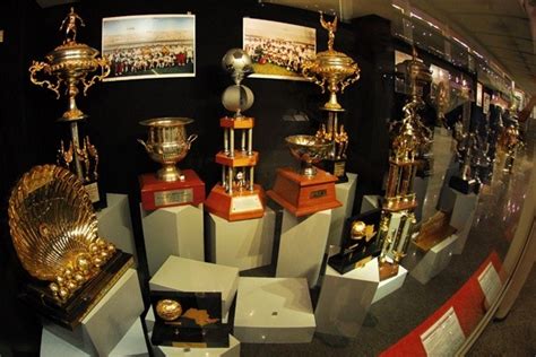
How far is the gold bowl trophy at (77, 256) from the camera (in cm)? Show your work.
Edge pixels: (14, 185), (95, 304)
Physical size ≈ 31.9 cm
Apparent size = √((95 − 14)² + (304 − 185)²) = 144 px
Focal length ≈ 310 px
Depth = focal length × physical size / apparent size = 310 × 31.9 / 144 = 68.7 cm
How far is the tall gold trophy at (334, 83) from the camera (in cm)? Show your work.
Edge pixels: (321, 13), (340, 180)
Physical size ≈ 35.1 cm
Apparent size = √((340 − 321)² + (180 − 13)²) = 168 px
Depth = focal length × physical size / apparent size = 310 × 35.1 / 168 = 64.8 cm
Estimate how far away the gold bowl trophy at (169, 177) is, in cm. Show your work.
Edge pixels: (170, 117), (170, 207)
Physical size ≈ 28.6 cm
Apparent size = 207 − 117 = 90 px
Depth = focal length × physical size / apparent size = 310 × 28.6 / 90 = 98.5 cm
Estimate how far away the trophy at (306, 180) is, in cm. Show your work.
Edge pixels: (303, 134), (303, 217)
Physical size ≈ 23.7 cm
Apparent size = 217 − 134 = 83 px
Depth = focal length × physical size / apparent size = 310 × 23.7 / 83 = 88.5 cm
